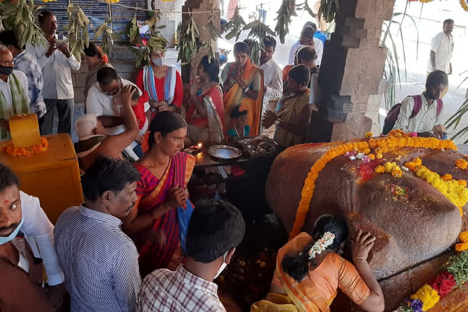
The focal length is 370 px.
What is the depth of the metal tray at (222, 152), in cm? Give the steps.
Endpoints: (207, 150), (241, 155)
True span ≈ 38.2 cm
Span in pixels = sqrt((241 - 207)^2 + (155 - 150)^2) = 34 px
Distance from the camera = focal length * true span / span in pixels = 370 * 38.2 / 34 = 415.7 cm
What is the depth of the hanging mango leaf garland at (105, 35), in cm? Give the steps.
Endpoints: (108, 16), (107, 54)
True span ≈ 31.5 cm
Span in pixels = sqrt((108 - 107)^2 + (54 - 16)^2) = 38 px
Distance from the camera = focal length * true span / span in pixels = 370 * 31.5 / 38 = 306.7 cm
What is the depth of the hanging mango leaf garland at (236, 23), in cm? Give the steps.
Endpoints: (239, 13), (225, 38)
True span ≈ 27.8 cm
Span in pixels = sqrt((239 - 225)^2 + (38 - 13)^2) = 29 px
Distance from the camera = focal length * true span / span in pixels = 370 * 27.8 / 29 = 354.7 cm
